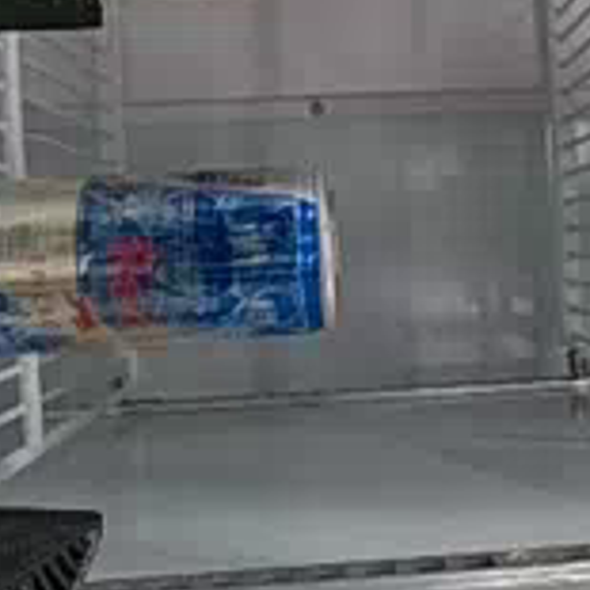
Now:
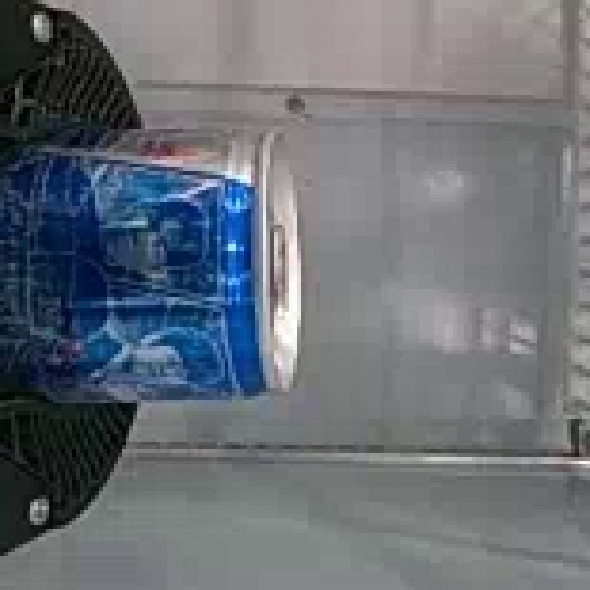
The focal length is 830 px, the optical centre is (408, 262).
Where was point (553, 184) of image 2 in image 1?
[539, 158]
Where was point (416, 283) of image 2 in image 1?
[432, 249]
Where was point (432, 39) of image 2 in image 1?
[428, 45]
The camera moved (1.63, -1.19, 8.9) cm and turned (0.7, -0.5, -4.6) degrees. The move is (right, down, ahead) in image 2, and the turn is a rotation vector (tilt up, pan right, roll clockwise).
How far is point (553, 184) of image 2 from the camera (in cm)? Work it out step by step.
Match in image 1: (539, 158)
Lens distortion: small
Corrected for the turn = (539, 158) rotated by (-0.7, 0.5, 4.6) degrees = (554, 179)
Disparity in y = 179 − 184 = -5 px, too small to triangulate
Depth ≈ 44.7 cm
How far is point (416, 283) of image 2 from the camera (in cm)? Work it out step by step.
Match in image 1: (432, 249)
Lens distortion: small
Corrected for the turn = (432, 249) rotated by (-0.7, 0.5, 4.6) degrees = (440, 261)
Disparity in x = 440 − 416 = 24 px
Pixels from centre = 440 − 408 = 32 px
Depth = (focal length × move right − pixels from centre × move ahead) ÷ disparity = (830 × 1.63 − 32 × 8.9) ÷ 24 = (1352.9 − 284.8) ÷ 24 = 1068.1 ÷ 24 = 44.5 cm
